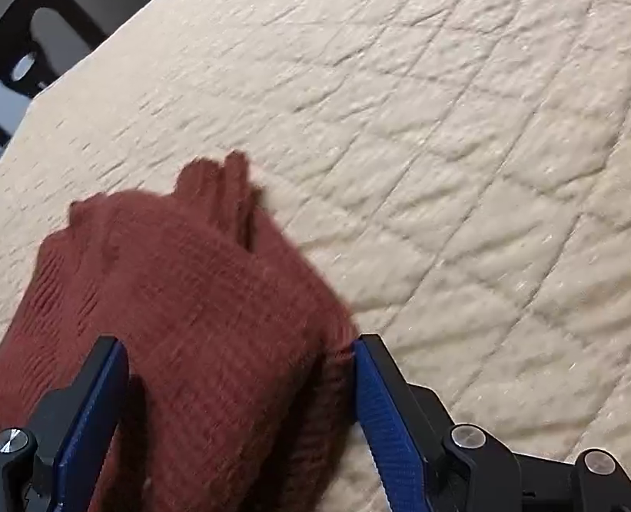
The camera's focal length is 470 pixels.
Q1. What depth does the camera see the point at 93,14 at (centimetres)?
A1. 103.6cm

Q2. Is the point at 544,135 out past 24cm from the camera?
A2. no

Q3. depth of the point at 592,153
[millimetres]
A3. 111mm

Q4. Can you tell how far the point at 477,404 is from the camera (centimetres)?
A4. 10.2cm

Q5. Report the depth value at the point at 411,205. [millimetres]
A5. 142mm

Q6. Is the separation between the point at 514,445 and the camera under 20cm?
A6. yes

